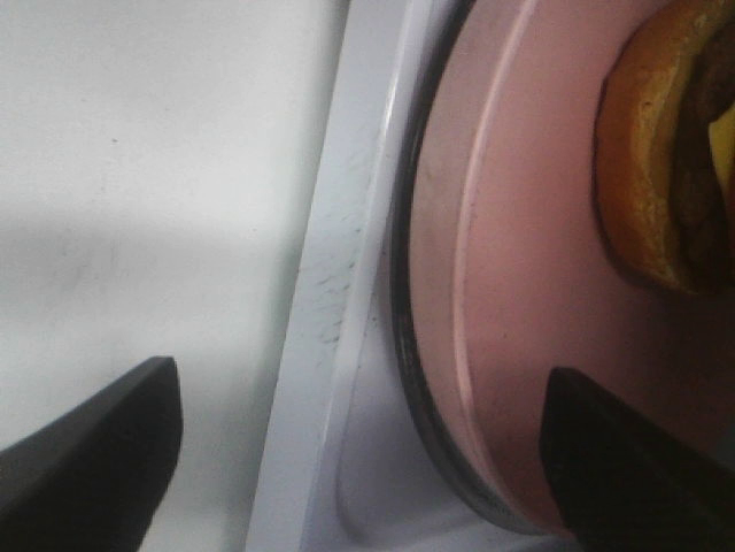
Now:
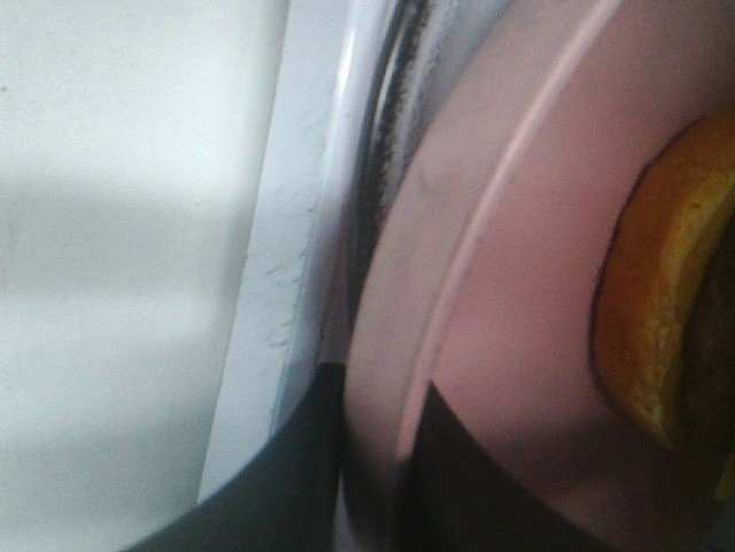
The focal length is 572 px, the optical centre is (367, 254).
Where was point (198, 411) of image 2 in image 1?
[257, 395]
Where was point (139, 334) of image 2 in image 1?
[212, 330]
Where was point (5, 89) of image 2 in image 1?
[115, 135]
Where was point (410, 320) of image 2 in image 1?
[453, 296]
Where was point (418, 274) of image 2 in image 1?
[457, 263]
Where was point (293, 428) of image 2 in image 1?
on the gripper
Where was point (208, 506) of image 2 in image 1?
on the gripper
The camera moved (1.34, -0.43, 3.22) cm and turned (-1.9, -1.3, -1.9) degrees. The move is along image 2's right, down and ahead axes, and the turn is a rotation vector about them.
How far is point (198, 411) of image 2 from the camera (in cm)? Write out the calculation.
Match in image 1: (257, 395)
Lens distortion: small
Corrected for the turn = (257, 395) rotated by (1.9, 1.3, 1.9) degrees = (267, 371)
Parallax in x = 267 − 198 = 69 px
Pixels from centre = 267 − 367 = -100 px
Depth = (focal length × move right − pixels from centre × move ahead) ÷ parallax = (572 × 1.34 − (-100) × 3.22) ÷ 69 = (766.48 − (-322)) ÷ 69 = 1088.48 ÷ 69 = 15.8 cm
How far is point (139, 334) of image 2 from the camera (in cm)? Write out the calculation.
Match in image 1: (212, 330)
Lens distortion: small
Corrected for the turn = (212, 330) rotated by (1.9, 1.3, 1.9) degrees = (224, 305)
Parallax in x = 224 − 139 = 85 px
Pixels from centre = 224 − 367 = -143 px
Depth = (focal length × move right − pixels from centre × move ahead) ÷ parallax = (572 × 1.34 − (-143) × 3.22) ÷ 85 = (766.48 − (-460.46)) ÷ 85 = 1226.94 ÷ 85 = 14.4 cm
